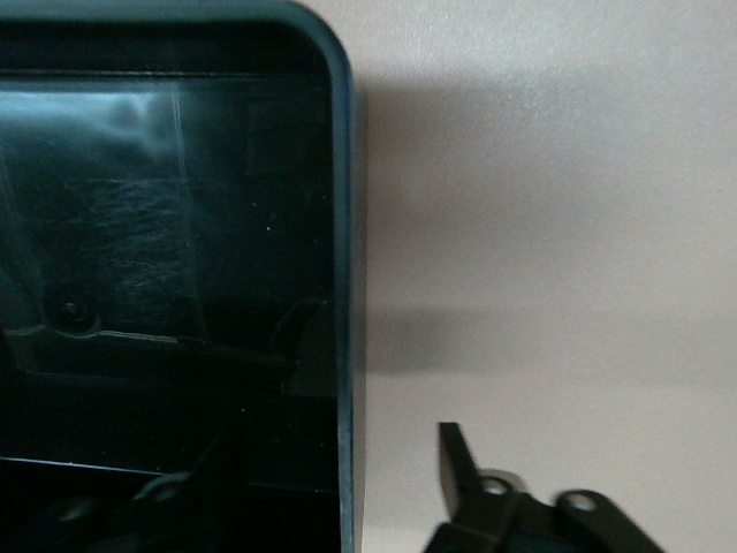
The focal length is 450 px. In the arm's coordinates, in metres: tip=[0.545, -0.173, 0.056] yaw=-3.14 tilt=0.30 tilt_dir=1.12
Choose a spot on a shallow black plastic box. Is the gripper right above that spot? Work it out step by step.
Shallow black plastic box: at (182, 236)
Going straight down, the gripper lands at: (365, 349)
Gap right in the image ≈ -0.084 m
Gap up in the image ≈ 0.058 m
Image right, in the arm's axes = (cos(yaw), sin(yaw)) = (cos(-3.14), sin(-3.14)) = (-1.000, -0.002)
Image up, in the arm's axes = (-sin(yaw), cos(yaw)) = (0.002, -1.000)
Move = gap right * image right + gap up * image up = -0.084 * (-1.000, -0.002) + 0.058 * (0.002, -1.000) = (0.084, -0.058) m
New position = tip + move = (0.545, -0.173) + (0.084, -0.058) = (0.629, -0.231) m
Length of the move = sqrt(0.084^2 + (-0.058)^2) = 0.102 m
Lined up (within 0.02 m)? 0.102 >= 0.02, so no
